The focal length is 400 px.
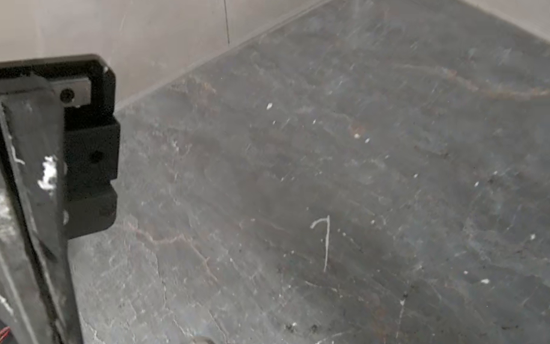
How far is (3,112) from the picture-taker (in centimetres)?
10.6

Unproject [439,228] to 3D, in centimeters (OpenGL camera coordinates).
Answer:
(16.4, -6.2, -51.1)

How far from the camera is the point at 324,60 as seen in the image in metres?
0.705

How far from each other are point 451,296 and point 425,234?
0.069 meters

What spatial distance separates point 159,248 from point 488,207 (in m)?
0.365

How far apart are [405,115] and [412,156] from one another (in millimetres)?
67

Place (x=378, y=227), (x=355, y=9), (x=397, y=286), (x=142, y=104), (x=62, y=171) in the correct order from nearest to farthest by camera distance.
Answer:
1. (x=62, y=171)
2. (x=397, y=286)
3. (x=378, y=227)
4. (x=142, y=104)
5. (x=355, y=9)

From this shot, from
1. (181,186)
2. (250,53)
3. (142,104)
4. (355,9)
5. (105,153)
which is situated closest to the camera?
(105,153)

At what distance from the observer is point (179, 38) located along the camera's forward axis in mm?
753

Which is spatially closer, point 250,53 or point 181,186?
point 181,186

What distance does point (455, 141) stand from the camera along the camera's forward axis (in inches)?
23.22

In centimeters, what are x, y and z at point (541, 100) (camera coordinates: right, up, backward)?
(29.7, 7.2, -62.5)

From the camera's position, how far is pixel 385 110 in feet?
2.058

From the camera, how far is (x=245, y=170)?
1.872 ft

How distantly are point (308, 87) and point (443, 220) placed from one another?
10.32 inches

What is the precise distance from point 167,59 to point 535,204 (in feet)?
1.853

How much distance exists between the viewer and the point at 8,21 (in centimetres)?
11.7

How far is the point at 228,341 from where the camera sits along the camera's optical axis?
422mm

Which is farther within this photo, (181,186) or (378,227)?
(181,186)

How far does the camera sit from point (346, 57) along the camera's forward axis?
70.6 centimetres

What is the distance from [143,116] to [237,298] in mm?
343

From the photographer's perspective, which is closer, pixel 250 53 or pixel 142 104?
pixel 142 104

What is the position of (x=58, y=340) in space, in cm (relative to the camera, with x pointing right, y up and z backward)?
(-5.1, -3.8, -8.5)
